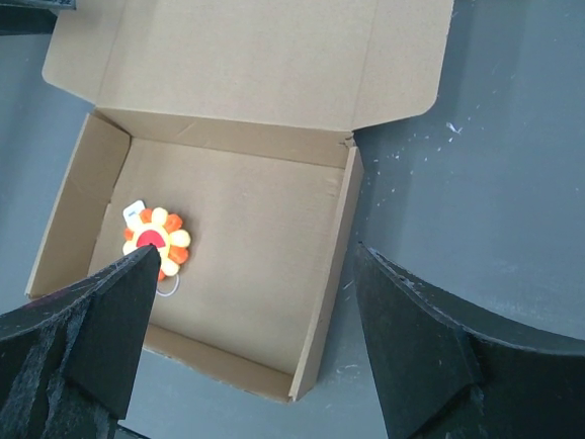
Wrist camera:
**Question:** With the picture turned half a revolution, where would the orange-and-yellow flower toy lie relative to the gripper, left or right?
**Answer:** right

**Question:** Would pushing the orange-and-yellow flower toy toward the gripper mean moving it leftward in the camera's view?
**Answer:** no

